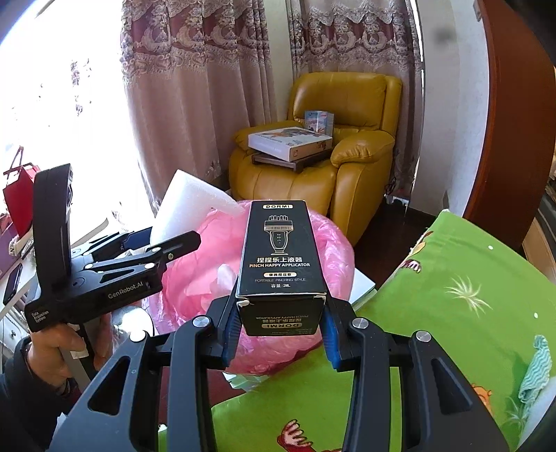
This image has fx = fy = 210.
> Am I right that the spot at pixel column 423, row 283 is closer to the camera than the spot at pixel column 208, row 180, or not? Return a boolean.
True
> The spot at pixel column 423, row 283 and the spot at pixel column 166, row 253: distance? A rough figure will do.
268 mm.
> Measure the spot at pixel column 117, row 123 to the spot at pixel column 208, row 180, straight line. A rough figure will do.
719 mm.
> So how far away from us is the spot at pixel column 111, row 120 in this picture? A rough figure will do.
747 mm.
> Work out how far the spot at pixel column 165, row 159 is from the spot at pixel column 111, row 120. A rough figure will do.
415 mm.
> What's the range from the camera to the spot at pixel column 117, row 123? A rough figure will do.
781 mm.
